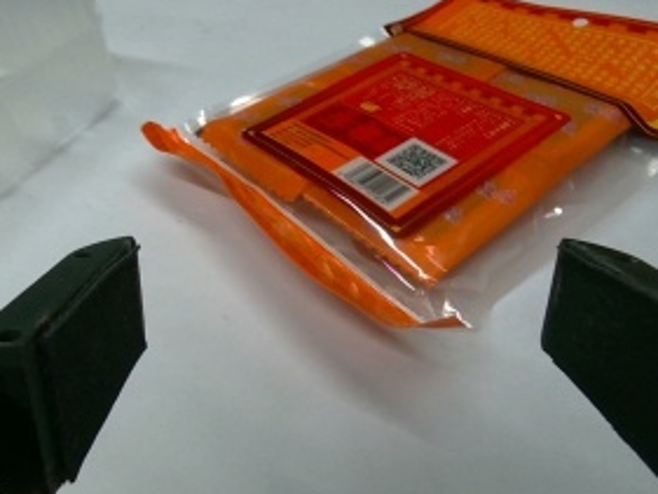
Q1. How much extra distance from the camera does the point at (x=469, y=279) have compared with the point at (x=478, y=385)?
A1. approximately 2.8 centimeters

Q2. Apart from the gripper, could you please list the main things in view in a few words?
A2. Orange packet, translucent object, white surface.

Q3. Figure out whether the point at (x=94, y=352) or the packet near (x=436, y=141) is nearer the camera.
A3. the point at (x=94, y=352)

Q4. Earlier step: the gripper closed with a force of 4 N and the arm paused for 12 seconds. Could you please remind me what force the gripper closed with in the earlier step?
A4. The gripper closed with a force of 4 N.

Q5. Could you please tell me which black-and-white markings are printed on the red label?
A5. The red label has a square QR code and a striped barcode printed on it.

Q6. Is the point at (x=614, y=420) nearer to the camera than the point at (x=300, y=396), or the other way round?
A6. the point at (x=614, y=420)

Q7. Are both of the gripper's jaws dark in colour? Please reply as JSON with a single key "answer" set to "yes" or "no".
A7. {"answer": "yes"}

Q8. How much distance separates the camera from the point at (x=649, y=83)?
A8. approximately 26.3 centimeters

